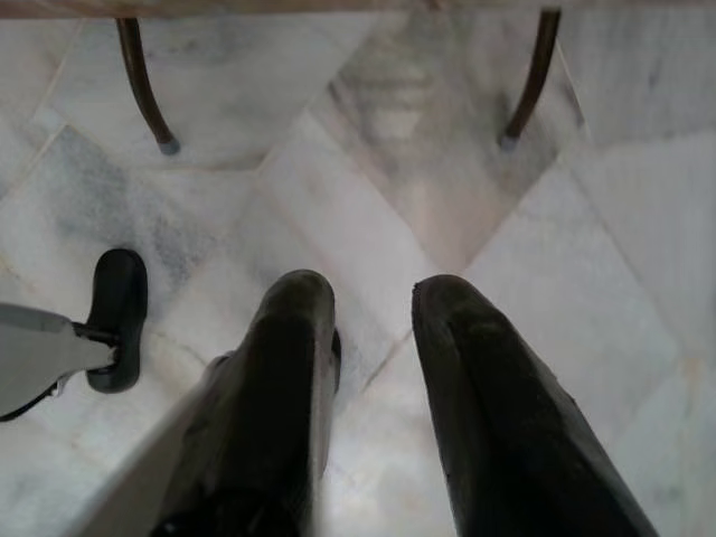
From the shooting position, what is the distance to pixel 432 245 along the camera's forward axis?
0.643m

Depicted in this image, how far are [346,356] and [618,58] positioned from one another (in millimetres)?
574

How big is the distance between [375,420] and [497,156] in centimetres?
41.4

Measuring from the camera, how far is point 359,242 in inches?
25.21

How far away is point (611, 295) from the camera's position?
0.652 metres

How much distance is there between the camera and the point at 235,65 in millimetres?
631

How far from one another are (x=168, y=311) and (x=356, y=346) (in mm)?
269

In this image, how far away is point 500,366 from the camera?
0.209 feet

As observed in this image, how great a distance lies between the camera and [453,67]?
0.640m

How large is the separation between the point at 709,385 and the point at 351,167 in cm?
61.0

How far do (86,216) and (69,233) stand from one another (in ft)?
0.110

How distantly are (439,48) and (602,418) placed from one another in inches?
22.94

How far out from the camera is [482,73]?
64.1 cm

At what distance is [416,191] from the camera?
641 mm

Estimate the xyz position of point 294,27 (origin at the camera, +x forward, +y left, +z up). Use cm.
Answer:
(63.4, 8.8, 32.8)

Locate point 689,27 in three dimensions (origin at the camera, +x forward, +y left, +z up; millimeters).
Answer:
(647, -475, 335)

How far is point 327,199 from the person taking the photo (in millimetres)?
638

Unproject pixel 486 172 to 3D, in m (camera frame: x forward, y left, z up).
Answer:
(0.643, -0.182, 0.126)
